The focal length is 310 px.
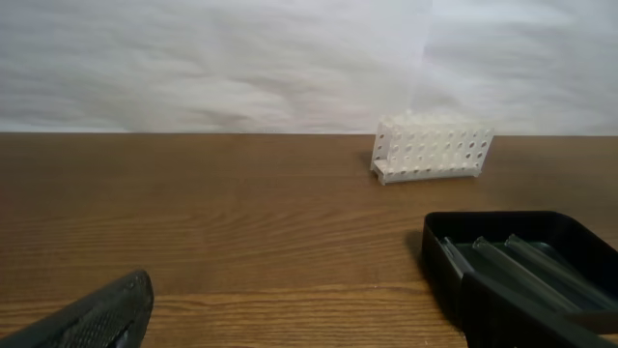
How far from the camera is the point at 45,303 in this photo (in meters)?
0.277

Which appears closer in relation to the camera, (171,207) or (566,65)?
(171,207)

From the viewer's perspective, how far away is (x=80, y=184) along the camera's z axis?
440mm

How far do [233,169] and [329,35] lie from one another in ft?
0.948

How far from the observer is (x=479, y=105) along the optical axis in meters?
0.643

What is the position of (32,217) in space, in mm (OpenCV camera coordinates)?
(-330, 51, 376)

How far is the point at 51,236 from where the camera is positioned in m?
0.350

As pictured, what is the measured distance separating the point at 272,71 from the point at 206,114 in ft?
0.501

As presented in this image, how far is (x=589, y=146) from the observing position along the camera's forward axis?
65.4 cm

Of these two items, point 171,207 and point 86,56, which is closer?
point 171,207

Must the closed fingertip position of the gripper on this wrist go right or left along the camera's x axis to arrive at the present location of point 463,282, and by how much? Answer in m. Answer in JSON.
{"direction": "right", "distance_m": 0.048}

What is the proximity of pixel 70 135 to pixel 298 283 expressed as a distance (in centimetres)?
53.1

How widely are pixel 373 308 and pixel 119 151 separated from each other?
1.565 feet

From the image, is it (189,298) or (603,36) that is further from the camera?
(603,36)

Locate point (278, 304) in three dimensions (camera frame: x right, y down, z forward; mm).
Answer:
(-23, 120, 289)

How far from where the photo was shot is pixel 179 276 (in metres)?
0.310

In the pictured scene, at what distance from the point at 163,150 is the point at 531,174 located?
2.092ft

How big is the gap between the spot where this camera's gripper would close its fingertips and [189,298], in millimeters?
234

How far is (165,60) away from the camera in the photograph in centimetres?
54.4

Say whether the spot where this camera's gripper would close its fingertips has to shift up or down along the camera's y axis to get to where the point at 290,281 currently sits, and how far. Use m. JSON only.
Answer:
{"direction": "down", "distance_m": 0.071}

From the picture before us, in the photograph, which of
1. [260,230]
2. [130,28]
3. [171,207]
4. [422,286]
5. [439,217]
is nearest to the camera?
[422,286]

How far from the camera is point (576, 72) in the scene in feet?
2.050

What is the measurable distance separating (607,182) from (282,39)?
1.983 feet

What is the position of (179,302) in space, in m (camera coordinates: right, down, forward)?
(-0.114, 0.117, 0.285)

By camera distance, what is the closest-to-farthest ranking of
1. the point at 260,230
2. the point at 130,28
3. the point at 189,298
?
1. the point at 189,298
2. the point at 260,230
3. the point at 130,28

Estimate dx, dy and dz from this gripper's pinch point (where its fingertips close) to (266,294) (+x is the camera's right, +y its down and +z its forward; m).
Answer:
(-0.036, 0.078, 0.201)

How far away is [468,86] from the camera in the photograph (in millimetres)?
619
